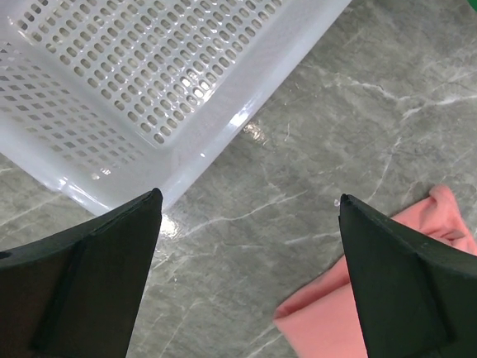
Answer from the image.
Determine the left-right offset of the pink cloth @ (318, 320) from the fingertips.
0.061 m right
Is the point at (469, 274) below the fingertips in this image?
yes
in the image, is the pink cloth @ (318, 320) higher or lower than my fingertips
lower
